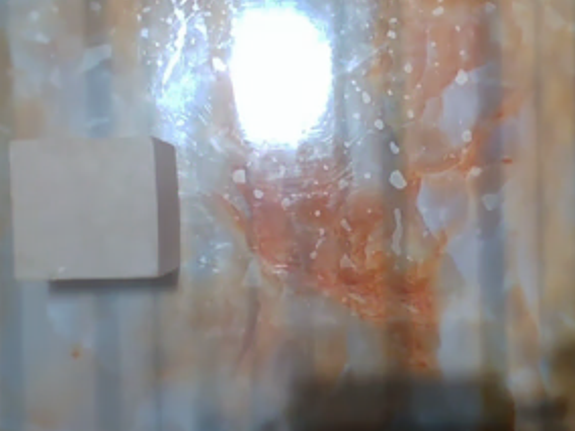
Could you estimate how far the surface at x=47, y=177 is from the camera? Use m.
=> ~0.367 metres.
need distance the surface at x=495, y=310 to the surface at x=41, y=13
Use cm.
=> ~25.4 centimetres.
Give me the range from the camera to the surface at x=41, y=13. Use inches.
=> ~16.8 inches.
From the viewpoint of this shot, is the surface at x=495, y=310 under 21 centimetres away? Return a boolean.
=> False
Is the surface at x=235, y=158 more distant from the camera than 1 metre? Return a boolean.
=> False
